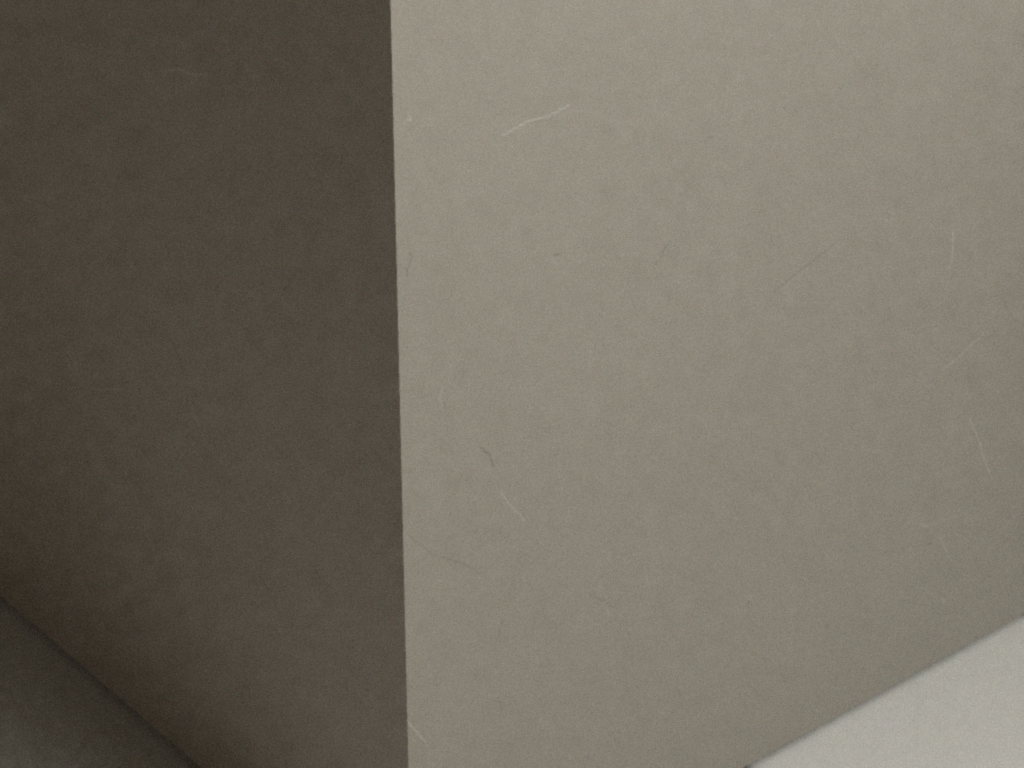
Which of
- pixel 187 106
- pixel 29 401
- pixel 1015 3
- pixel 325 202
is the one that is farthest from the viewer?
pixel 29 401

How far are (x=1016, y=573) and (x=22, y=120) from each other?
0.212 m

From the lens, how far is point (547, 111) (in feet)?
0.874

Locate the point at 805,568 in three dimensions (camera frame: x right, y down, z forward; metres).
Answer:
(0.052, 0.033, 0.342)

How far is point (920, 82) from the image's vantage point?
1.046 ft

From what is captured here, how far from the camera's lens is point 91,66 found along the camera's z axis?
1.015 feet

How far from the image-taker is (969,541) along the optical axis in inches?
14.78

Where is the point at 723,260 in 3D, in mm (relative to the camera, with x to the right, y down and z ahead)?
(33, -19, 301)

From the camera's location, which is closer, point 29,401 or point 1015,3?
point 1015,3

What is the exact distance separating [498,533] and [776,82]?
8.1 centimetres

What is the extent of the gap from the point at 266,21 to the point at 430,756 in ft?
0.367

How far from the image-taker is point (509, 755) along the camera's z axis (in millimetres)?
306

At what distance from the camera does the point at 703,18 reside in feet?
0.920

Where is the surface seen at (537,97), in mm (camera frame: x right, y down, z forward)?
(3, -39, 264)

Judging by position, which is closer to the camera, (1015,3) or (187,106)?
(187,106)

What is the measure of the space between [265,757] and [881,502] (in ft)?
0.389

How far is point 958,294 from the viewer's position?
346 millimetres

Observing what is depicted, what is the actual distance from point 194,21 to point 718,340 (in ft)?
0.310

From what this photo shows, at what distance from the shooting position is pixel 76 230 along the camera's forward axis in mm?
330

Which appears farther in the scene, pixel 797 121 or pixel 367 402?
pixel 797 121

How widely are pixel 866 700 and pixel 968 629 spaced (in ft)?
0.098

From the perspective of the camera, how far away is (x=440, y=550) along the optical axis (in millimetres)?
281

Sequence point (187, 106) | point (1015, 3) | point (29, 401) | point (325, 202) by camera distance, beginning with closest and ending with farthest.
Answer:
point (325, 202)
point (187, 106)
point (1015, 3)
point (29, 401)
